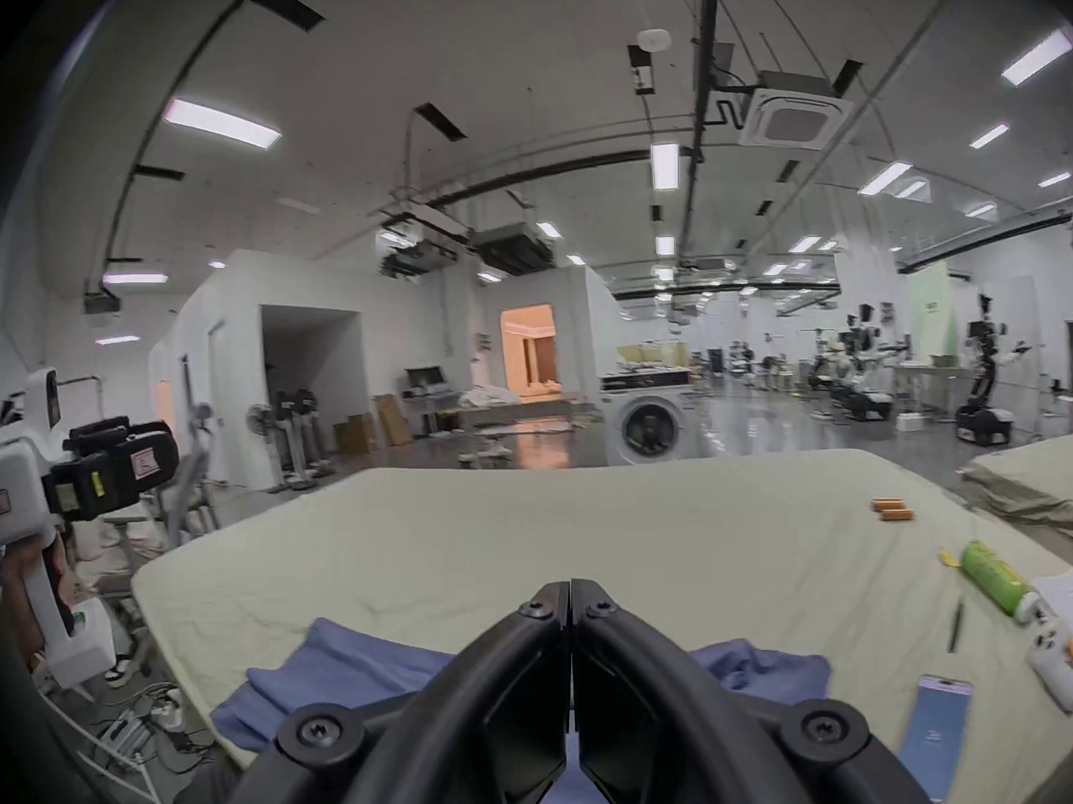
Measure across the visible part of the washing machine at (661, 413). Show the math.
Real span ≈ 58.9 cm
Endpoints: (604, 420), (694, 410)
Apparent span = √((694 − 604)² + (420 − 410)²) = 91 px
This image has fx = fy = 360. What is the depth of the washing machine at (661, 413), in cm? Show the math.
Distance = focal length × real span ÷ apparent span = 360 × 58.9 ÷ 91 = 233.0 cm
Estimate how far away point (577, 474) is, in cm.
116.0
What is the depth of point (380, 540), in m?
0.735
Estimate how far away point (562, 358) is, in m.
7.373
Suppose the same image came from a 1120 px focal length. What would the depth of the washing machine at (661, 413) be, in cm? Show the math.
Distance = focal length × real span ÷ apparent span = 1120 × 58.9 ÷ 91 = 724.9 cm
